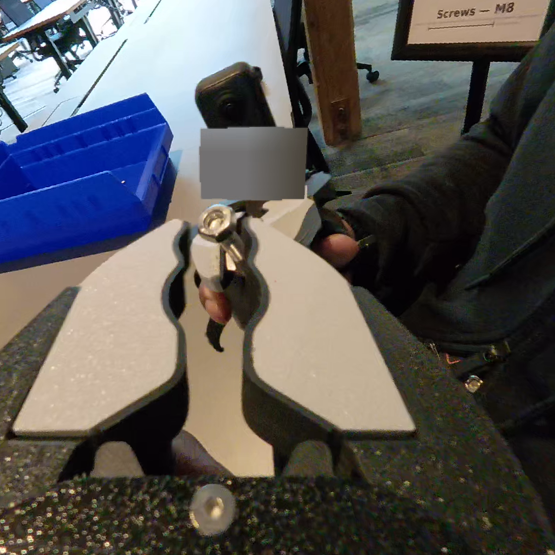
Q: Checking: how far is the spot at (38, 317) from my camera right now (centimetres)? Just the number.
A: 7.8
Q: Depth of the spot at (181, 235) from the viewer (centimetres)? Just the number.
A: 11.3
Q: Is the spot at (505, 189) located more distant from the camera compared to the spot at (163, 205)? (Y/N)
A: N
